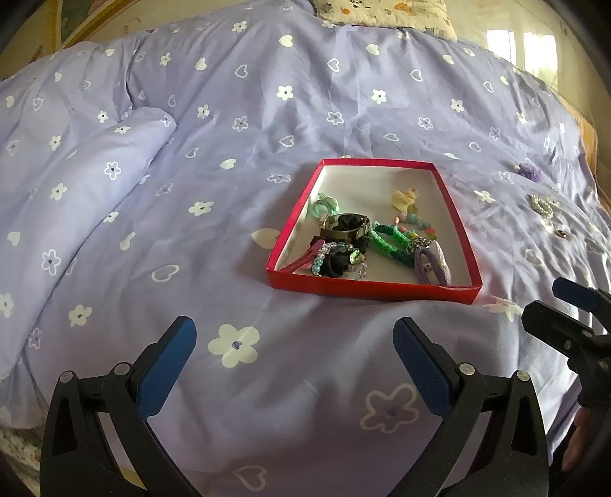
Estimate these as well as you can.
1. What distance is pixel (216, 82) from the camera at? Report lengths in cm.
49.1 cm
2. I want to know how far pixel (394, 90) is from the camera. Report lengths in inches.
18.7 in
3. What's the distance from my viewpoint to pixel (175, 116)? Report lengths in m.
0.560 m
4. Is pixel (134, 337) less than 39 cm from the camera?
Yes
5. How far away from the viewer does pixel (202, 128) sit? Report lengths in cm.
54.5 cm
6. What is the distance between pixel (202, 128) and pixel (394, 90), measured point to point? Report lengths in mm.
526 mm
